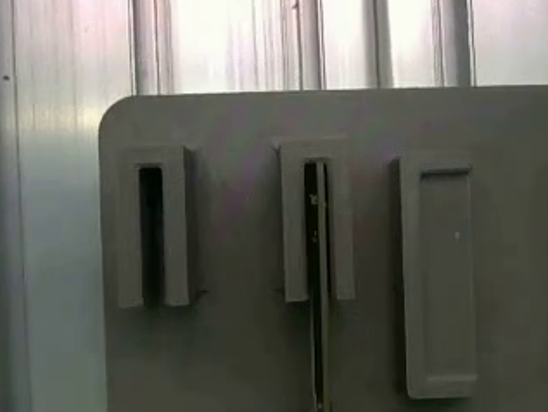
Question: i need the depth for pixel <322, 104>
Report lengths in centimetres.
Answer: 17 centimetres

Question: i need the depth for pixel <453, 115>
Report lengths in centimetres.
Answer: 17 centimetres

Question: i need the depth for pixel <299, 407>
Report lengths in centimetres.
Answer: 17 centimetres

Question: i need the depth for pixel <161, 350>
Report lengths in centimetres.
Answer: 17 centimetres

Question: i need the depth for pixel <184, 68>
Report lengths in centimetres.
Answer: 18 centimetres

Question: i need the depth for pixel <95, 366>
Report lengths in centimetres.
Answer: 18 centimetres

